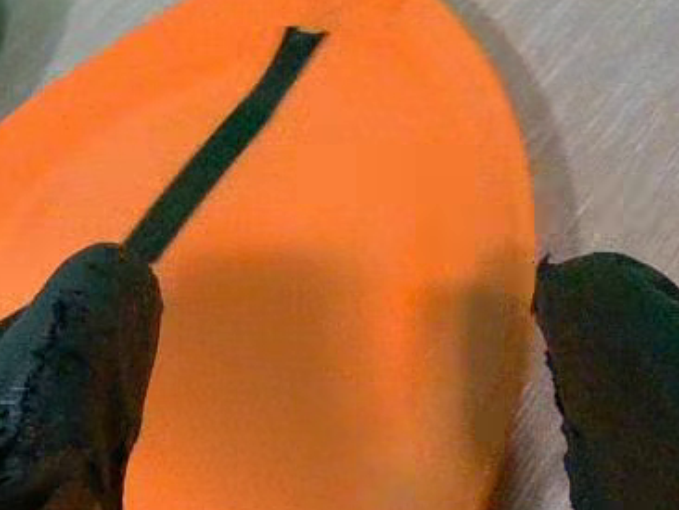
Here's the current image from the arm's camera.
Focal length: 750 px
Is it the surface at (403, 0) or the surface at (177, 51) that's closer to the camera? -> The surface at (403, 0).
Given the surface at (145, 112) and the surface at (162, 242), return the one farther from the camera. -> The surface at (145, 112).
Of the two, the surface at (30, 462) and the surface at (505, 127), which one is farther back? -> The surface at (505, 127).
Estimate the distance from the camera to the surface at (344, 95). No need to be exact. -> About 9 in.
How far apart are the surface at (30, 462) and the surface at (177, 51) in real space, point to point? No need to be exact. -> About 8 in.
